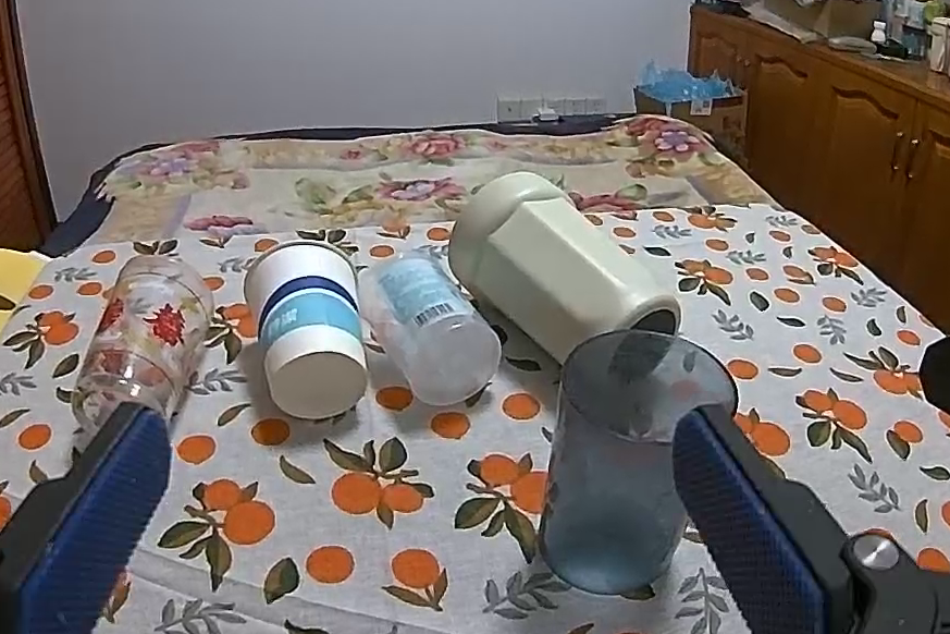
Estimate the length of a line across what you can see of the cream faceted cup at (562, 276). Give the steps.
Real span ~ 7.5 cm
Edge pixels: (517, 327), (603, 230)
Span in pixels = sqrt((603 - 517)**2 + (327 - 230)**2) = 130 px
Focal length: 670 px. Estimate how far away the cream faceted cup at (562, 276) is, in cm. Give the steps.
Distance = focal length * real span / span in pixels = 670 * 7.5 / 130 = 38.7 cm
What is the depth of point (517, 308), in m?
0.38
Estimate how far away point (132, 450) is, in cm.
10.0
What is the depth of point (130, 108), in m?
2.19
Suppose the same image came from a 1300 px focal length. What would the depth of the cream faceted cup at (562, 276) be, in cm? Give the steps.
Distance = focal length * real span / span in pixels = 1300 * 7.5 / 130 = 75.0 cm
